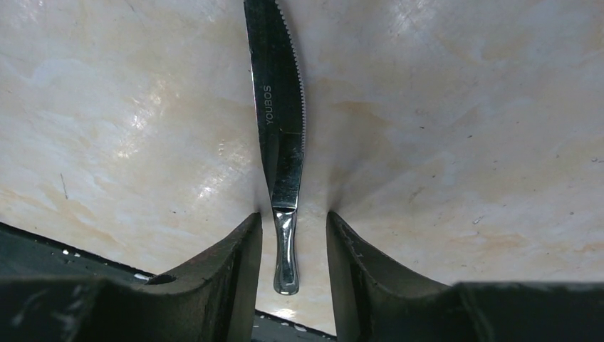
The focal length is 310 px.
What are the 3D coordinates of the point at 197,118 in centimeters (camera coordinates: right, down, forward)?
(-3.6, -1.9, 10.7)

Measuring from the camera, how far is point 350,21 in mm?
81

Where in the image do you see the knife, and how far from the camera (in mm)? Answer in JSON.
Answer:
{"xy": [280, 128], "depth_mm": 105}

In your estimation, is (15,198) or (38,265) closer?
(15,198)

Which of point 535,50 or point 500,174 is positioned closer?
point 535,50

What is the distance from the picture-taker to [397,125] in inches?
4.18

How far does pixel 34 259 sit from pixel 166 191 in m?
0.13

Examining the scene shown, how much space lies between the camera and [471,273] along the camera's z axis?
186 mm

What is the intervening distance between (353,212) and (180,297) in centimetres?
10.9

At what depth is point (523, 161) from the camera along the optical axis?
0.12 metres

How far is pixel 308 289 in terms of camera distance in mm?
211

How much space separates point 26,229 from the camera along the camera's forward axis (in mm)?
168

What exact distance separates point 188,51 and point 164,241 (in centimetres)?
11.9

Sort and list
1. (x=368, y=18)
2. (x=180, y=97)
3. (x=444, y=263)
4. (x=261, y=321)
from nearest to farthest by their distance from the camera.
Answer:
1. (x=368, y=18)
2. (x=180, y=97)
3. (x=444, y=263)
4. (x=261, y=321)

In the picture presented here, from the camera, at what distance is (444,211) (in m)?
0.14

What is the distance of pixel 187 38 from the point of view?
0.09 m

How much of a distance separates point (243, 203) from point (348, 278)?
0.08 m

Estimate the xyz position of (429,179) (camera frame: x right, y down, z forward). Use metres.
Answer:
(0.052, 0.003, 0.126)
